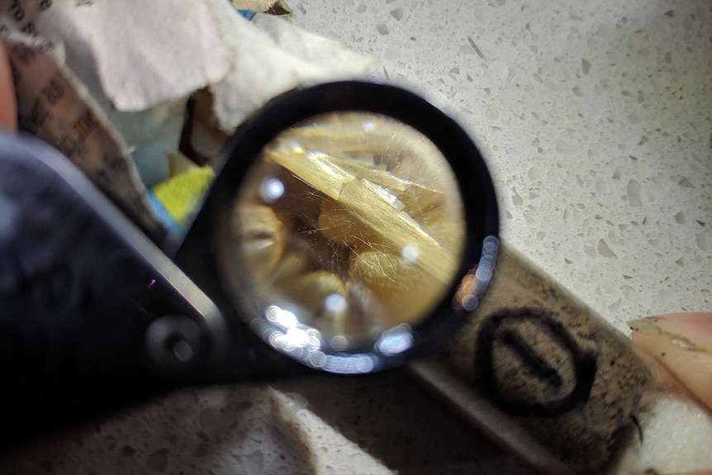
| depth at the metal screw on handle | 6.0 cm |
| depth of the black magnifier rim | 6.0 cm |
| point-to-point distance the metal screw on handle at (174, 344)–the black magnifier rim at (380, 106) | 2.7 cm |
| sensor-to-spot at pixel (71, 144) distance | 6.9 cm |
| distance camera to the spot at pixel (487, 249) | 5.8 cm |
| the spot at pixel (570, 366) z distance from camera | 6.9 cm |
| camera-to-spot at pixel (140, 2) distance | 7.6 cm |
